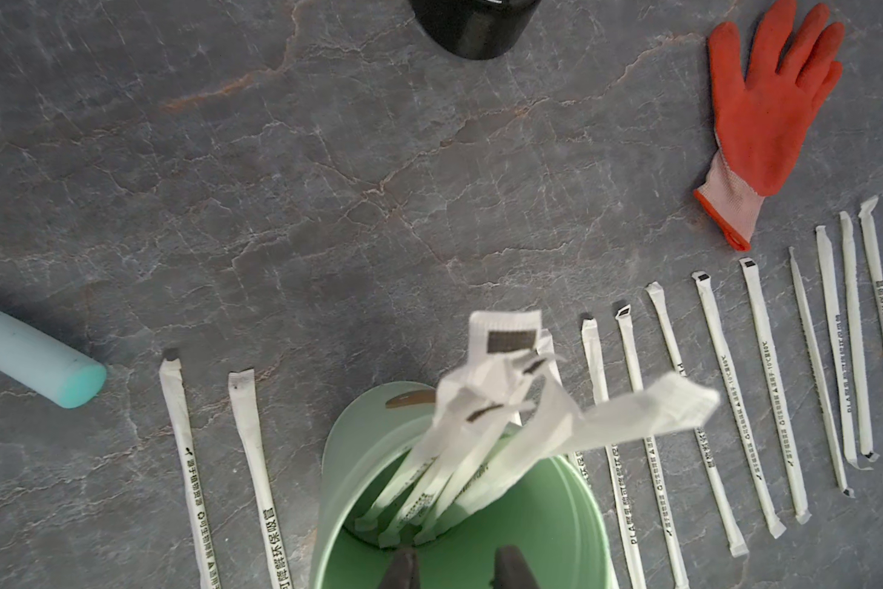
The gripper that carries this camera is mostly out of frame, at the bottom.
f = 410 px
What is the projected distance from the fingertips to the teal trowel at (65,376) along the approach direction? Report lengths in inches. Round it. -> Still 4 in.
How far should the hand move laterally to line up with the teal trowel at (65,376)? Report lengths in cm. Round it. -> About 19 cm left, I think.
